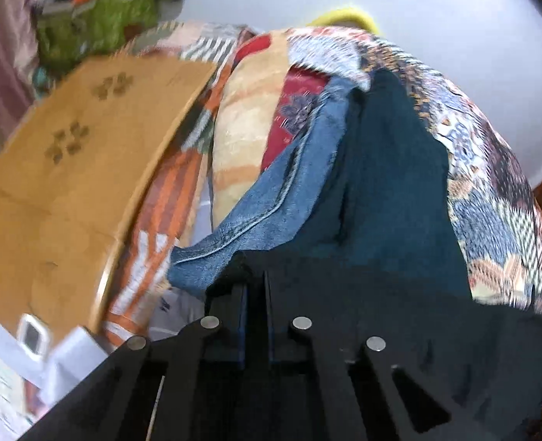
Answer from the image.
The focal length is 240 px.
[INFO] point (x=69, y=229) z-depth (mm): 183
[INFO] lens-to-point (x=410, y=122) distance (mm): 211
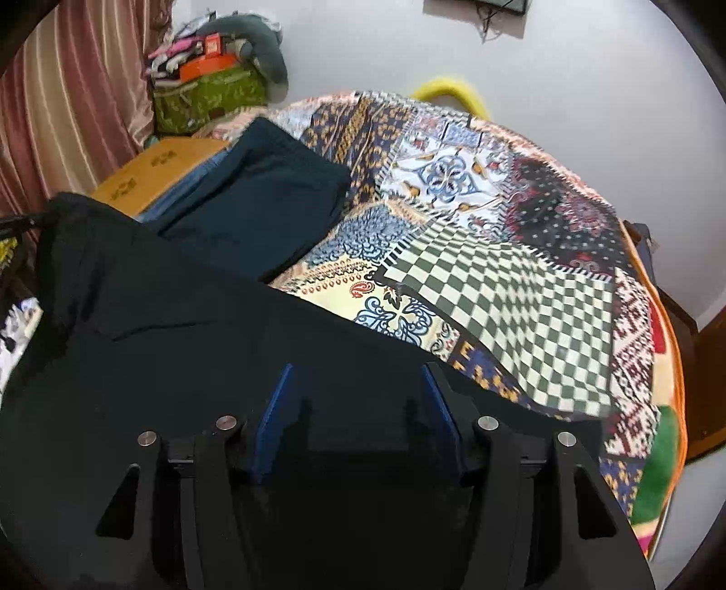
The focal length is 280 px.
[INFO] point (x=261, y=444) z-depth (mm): 71
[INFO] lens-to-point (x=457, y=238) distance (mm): 305
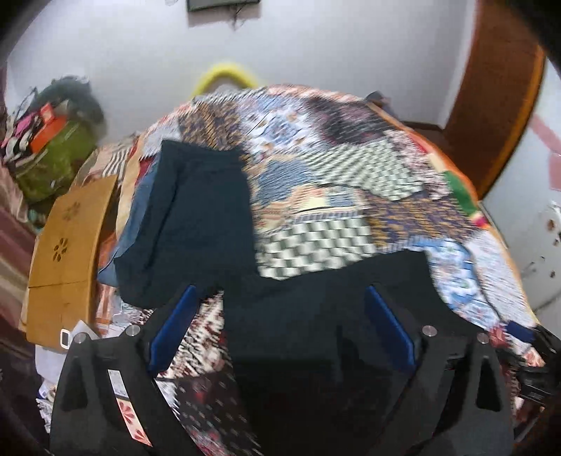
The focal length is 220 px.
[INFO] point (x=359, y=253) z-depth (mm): 291
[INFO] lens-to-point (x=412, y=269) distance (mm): 233
